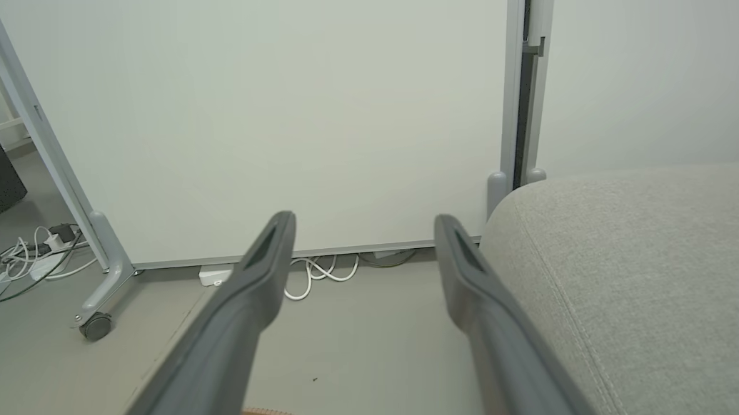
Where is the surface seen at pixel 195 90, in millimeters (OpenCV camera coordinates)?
(-345, -230, 677)

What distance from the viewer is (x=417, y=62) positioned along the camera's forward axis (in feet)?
2.090

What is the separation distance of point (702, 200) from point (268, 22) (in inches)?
26.39

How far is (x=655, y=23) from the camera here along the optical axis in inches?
22.89

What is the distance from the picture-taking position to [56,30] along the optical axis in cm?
62.8

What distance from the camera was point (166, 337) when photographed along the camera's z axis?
760 millimetres

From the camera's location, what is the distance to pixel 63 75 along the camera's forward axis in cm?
66.8

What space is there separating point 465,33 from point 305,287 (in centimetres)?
65.0

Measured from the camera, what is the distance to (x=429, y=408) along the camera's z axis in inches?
22.00

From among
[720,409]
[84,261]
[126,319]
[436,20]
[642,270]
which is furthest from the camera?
[84,261]

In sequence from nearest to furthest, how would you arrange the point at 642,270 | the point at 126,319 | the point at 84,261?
the point at 642,270 < the point at 126,319 < the point at 84,261

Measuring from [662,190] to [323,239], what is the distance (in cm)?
64.5

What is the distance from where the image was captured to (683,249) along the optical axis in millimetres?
287

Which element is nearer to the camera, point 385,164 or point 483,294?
point 483,294

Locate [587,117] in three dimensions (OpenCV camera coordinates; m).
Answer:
(0.425, -0.177, 0.673)

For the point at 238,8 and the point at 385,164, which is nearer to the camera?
the point at 238,8

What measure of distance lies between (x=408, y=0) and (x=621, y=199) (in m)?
0.457

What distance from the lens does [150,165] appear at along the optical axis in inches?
29.87

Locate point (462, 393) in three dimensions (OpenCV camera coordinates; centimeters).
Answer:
(15.3, 30.9, 57.2)

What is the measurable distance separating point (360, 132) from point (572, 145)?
17.05 inches

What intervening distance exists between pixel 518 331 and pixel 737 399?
0.228 metres

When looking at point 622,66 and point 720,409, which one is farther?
point 622,66

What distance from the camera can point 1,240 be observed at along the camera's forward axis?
52.85 inches
